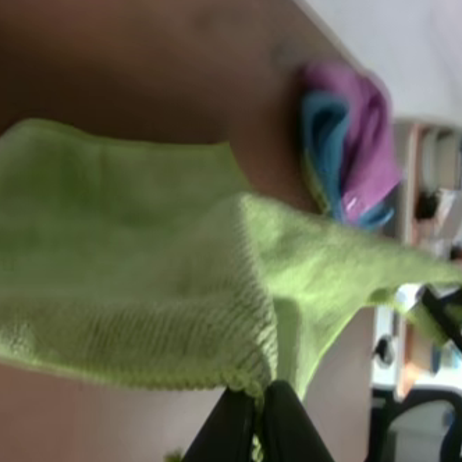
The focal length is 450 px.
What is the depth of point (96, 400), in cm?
30.8
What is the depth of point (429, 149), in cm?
133.3
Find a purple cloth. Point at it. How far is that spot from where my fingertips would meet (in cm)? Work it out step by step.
Where the fingertips would meet: pixel (250, 401), depth ≈ 9.5 cm
Purple cloth: pixel (370, 171), depth ≈ 63.1 cm
Forward = object depth − fingertip depth = 63.1 − 9.5 = 53.6 cm
Right of the fingertips ≈ 16.2 cm
Down from the fingertips ≈ -13.1 cm
Straight-line distance = √(forward² + right² + down²) = √(53.6² + 16.2² + (-13.1)²) = 57.5 cm
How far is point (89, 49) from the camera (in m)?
0.284
